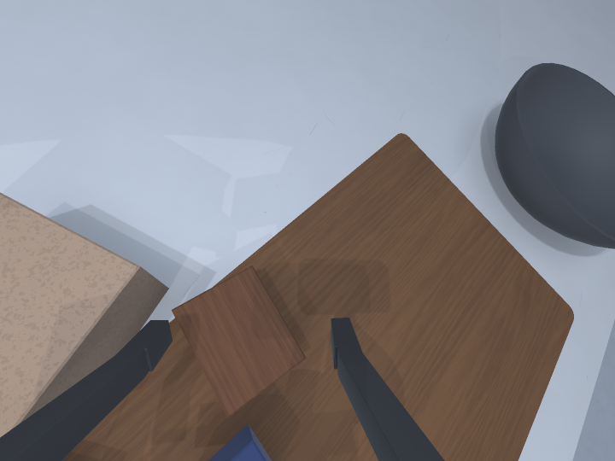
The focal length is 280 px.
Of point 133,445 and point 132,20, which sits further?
point 132,20

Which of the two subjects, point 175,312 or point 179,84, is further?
point 179,84

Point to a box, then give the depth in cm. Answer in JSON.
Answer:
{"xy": [61, 308], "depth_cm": 10.1}

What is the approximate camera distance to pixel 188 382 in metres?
0.17

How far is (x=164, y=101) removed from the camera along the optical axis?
0.714 feet

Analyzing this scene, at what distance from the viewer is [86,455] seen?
0.470ft

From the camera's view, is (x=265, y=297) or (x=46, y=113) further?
(x=46, y=113)

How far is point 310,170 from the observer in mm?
236

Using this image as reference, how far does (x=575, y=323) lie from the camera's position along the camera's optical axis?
267mm

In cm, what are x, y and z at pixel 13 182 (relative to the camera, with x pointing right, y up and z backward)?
(-18.0, 2.9, -17.2)

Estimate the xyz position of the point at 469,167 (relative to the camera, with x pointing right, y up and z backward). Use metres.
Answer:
(0.168, 0.065, -0.293)

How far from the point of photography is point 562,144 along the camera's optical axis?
332 mm

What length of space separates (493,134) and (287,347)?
0.33m

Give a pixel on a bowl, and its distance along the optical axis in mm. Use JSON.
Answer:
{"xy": [564, 149], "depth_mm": 332}

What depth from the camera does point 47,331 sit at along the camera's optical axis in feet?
0.32

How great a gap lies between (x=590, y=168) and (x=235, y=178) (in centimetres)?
39.6

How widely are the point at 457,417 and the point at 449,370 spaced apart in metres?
0.03

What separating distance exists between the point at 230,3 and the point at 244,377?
0.32 m

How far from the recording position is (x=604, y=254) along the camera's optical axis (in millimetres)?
311
